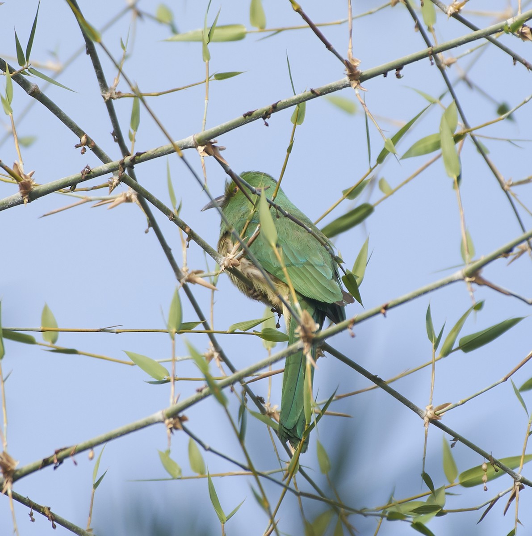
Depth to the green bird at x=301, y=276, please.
approximately 87.9 centimeters
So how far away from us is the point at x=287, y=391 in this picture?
approximately 76.6 centimeters
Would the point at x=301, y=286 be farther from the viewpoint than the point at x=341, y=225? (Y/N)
Y
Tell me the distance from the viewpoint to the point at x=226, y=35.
approximately 63.4 centimeters
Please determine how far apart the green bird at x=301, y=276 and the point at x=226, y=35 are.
approximately 30.0 centimeters
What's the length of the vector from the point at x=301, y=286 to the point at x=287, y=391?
approximately 13.1 centimeters
